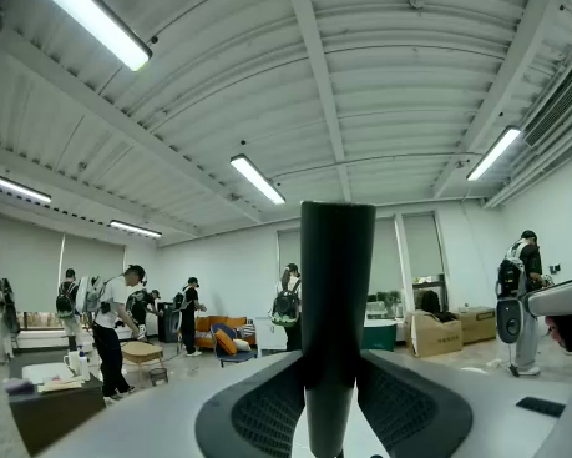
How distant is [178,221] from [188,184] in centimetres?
151.7

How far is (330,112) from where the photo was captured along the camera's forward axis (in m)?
1.595

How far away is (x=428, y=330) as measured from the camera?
1.884 m

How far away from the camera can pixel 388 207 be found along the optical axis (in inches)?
130.42

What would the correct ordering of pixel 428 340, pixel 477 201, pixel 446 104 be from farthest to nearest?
pixel 477 201
pixel 428 340
pixel 446 104

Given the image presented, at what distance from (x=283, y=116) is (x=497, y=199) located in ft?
12.426

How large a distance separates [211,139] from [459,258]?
4231 mm

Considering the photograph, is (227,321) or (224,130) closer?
(224,130)

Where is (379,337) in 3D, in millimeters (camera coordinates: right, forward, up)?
(1302, 2192, -1550)

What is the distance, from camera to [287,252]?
384.9 cm

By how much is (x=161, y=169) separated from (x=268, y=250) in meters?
2.379

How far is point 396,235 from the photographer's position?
3148 millimetres

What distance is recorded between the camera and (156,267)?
452.9 centimetres

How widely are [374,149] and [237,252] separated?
331.1 centimetres

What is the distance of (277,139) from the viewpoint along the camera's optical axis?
2.118 meters

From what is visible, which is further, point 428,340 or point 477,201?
point 477,201

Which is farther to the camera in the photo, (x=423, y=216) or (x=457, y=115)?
(x=423, y=216)

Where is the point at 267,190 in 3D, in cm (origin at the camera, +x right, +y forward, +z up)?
(-25.1, 256.0, 51.1)

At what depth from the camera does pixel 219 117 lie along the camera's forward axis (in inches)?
71.14

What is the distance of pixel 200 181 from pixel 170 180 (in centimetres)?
58.0

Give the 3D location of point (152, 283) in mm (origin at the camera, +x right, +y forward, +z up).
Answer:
(-3390, 4317, -1228)

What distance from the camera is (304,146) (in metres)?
2.224

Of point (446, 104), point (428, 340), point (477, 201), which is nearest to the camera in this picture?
point (446, 104)
